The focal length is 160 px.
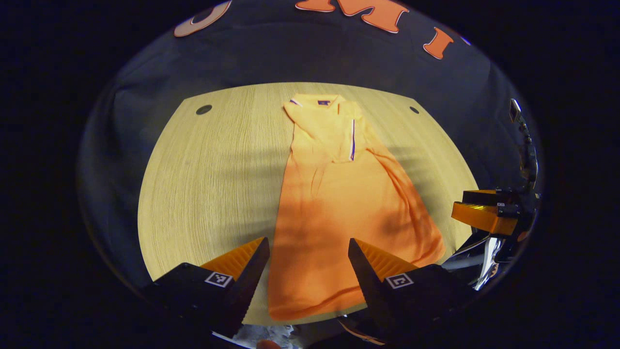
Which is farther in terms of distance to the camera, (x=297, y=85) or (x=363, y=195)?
(x=297, y=85)

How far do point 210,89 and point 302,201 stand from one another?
60.6cm

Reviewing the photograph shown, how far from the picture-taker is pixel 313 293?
0.191 meters

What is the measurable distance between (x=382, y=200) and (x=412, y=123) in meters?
0.418

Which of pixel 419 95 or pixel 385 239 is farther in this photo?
pixel 419 95

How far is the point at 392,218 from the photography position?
0.271 meters

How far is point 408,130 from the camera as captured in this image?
0.430m

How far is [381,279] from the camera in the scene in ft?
0.248

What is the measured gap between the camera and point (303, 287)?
195 mm

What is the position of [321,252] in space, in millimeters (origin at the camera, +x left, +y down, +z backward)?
(-17, 137, -228)

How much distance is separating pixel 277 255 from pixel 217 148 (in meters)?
0.293

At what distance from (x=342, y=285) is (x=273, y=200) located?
0.701 feet

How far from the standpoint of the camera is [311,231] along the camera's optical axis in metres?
0.244

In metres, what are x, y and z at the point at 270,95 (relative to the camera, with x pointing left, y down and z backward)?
(0.133, -0.312, -0.428)

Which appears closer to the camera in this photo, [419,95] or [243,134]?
[243,134]

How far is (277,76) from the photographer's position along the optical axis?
44.5cm

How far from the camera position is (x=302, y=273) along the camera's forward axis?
0.207 meters
